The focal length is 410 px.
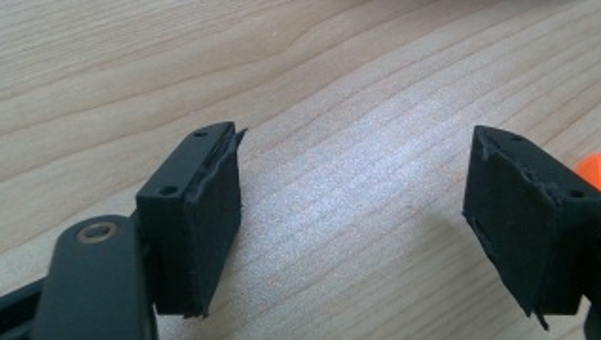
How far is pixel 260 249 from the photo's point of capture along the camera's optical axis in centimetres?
10.4

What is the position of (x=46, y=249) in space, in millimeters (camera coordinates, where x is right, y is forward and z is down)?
(-60, 101, 19)

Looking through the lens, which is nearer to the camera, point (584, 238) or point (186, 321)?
point (584, 238)

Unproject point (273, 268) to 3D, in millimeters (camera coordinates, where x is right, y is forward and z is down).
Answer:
(-6, 101, 24)

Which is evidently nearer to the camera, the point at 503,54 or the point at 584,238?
the point at 584,238

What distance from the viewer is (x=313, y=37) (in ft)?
0.447

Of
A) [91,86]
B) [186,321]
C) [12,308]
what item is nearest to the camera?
[12,308]

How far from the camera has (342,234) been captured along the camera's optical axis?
0.348 feet

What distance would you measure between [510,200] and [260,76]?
80mm

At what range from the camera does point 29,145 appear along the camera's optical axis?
11.3cm

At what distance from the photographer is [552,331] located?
3.84 inches

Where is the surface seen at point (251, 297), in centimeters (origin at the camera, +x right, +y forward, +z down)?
(-1.1, 9.8, 3.0)

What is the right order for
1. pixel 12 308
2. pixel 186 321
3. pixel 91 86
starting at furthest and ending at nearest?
1. pixel 91 86
2. pixel 186 321
3. pixel 12 308

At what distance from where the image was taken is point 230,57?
130 millimetres

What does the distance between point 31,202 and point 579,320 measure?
0.138 metres

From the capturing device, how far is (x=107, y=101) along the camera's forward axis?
0.120m

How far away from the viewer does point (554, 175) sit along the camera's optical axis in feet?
0.239

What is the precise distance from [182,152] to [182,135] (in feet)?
0.123

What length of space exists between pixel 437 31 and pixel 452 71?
0.018m

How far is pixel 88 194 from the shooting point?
108 millimetres

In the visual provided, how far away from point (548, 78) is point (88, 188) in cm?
14.6

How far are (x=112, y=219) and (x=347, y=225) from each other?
0.058m

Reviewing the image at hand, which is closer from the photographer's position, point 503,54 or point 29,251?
point 29,251
